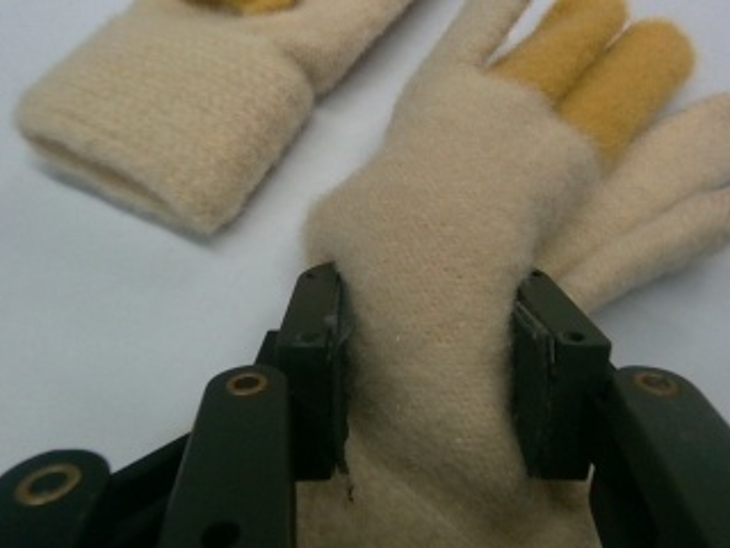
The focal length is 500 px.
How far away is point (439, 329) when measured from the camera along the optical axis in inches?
3.25

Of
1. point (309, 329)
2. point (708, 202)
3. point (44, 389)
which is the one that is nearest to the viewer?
point (309, 329)

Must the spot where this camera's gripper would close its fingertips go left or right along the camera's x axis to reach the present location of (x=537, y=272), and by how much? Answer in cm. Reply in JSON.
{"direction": "right", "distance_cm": 2.1}

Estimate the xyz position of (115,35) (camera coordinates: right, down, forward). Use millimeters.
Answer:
(-72, -69, 144)

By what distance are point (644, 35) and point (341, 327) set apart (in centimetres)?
10.4

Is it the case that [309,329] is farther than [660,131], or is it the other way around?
[660,131]

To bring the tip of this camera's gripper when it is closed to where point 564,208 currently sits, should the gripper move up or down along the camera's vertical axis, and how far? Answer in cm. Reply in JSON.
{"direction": "up", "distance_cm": 1.9}

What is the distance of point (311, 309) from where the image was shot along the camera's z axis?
8.2cm

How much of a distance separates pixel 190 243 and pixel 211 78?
4.4 centimetres

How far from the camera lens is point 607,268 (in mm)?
94

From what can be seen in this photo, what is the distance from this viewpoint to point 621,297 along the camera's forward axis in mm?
100

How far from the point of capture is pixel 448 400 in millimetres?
79

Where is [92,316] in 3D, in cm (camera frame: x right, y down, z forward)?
(-7.1, 1.1, 13.0)

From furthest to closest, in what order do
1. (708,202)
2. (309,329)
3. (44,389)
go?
(44,389)
(708,202)
(309,329)

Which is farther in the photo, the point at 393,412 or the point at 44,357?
the point at 44,357

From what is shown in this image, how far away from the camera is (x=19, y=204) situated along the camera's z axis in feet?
0.487

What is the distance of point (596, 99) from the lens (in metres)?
0.107

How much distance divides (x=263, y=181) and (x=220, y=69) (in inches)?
1.24

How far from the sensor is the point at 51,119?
0.134 meters

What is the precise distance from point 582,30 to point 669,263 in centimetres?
6.0

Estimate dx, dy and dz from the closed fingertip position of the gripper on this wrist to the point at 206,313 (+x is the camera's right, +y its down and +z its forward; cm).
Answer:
(-5.1, 0.4, 1.4)

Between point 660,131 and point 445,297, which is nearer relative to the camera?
point 445,297

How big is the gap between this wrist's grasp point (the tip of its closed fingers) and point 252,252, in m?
0.048

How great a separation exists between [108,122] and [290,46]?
0.053 meters

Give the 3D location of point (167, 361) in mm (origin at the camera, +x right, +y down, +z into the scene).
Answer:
(-48, 22, 122)

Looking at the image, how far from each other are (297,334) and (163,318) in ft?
0.220

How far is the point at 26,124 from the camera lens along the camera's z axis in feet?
0.449
